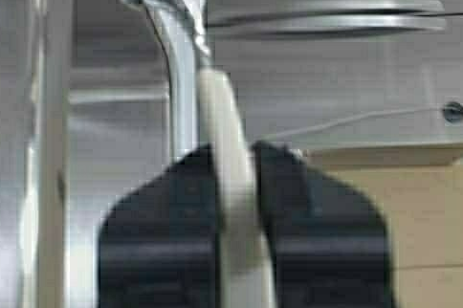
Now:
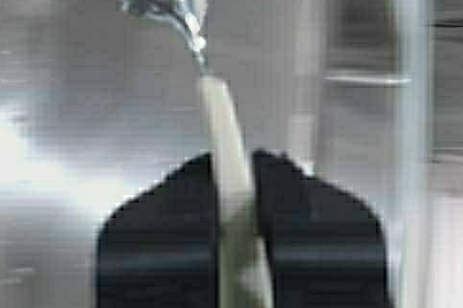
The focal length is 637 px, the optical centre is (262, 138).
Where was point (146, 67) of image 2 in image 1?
out of view
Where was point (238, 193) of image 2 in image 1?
moved
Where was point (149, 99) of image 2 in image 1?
out of view
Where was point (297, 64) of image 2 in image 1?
[36, 103]
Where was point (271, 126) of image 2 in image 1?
[16, 173]
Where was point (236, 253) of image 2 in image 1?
moved
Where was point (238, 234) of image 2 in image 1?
moved
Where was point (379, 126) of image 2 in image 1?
[150, 143]
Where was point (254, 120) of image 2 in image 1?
out of view
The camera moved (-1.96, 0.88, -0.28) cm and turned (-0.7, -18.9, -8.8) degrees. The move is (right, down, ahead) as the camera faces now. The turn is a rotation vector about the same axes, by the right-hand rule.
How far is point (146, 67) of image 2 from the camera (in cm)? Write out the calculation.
In image 1: out of view, so can't triangulate
Estimated depth ≈ 36.5 cm
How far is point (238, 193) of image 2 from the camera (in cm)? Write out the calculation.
In image 1: it moved, so can't triangulate
Estimated depth ≈ 11.5 cm
